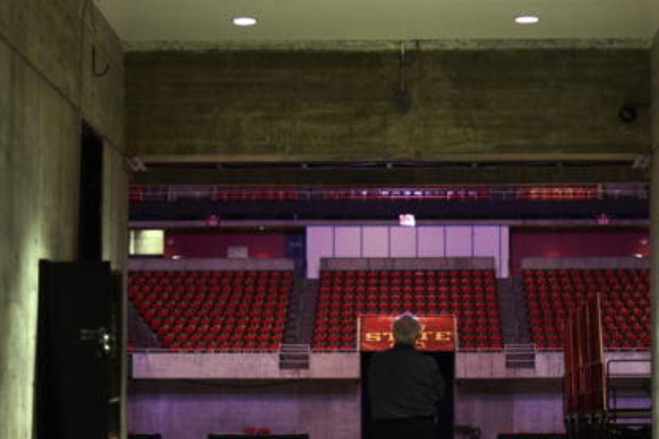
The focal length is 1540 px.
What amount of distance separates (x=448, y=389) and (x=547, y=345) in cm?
216

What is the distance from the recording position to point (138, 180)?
12.5 metres

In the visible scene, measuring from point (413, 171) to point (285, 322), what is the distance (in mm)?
15945

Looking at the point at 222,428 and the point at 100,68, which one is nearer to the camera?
the point at 100,68

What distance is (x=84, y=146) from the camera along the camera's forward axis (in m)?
8.91

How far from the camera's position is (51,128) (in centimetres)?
752

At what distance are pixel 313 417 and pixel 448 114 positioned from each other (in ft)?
62.9

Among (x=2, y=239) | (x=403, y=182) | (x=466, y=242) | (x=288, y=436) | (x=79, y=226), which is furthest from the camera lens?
(x=466, y=242)

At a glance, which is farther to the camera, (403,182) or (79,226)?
(403,182)

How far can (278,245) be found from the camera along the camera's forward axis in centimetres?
3373

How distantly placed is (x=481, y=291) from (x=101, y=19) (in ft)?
74.5

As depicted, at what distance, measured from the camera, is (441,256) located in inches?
1285

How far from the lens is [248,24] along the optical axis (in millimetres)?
9383

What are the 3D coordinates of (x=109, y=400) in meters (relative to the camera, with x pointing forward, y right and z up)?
(7.44, -1.05, -0.86)

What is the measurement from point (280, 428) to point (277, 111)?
19.1 m

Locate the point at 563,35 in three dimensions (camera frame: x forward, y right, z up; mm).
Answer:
(9555, 1459, 1149)

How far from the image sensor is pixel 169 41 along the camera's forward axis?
32.1 feet

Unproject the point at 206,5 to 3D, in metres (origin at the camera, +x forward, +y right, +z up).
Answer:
(8.98, -0.71, 1.24)

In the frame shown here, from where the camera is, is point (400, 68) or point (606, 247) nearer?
point (400, 68)

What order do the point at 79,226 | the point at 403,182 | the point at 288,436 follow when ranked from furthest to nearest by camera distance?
the point at 288,436 → the point at 403,182 → the point at 79,226

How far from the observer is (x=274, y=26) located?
9415mm

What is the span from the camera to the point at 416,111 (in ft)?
31.7

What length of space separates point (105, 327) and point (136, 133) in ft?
8.29
